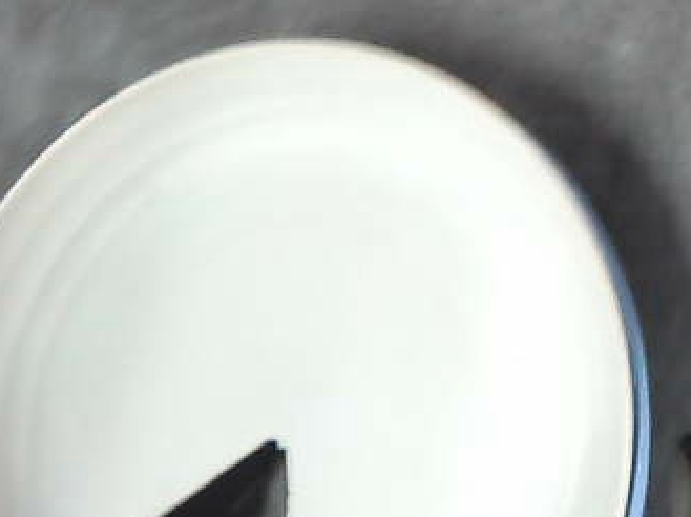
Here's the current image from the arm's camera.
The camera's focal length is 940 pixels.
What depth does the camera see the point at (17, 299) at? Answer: Approx. 296 mm
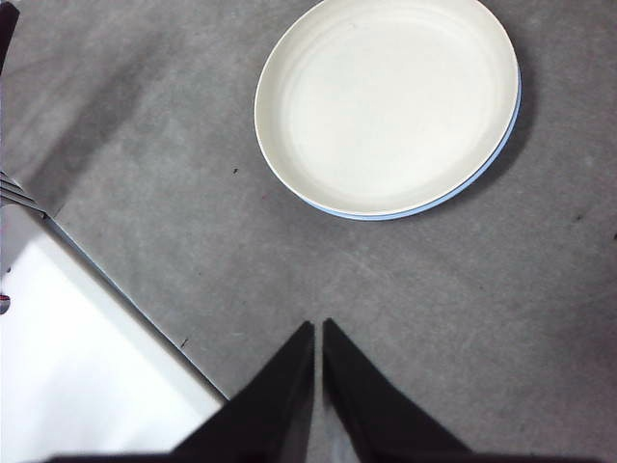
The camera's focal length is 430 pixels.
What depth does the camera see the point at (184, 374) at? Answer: Approx. 356 mm
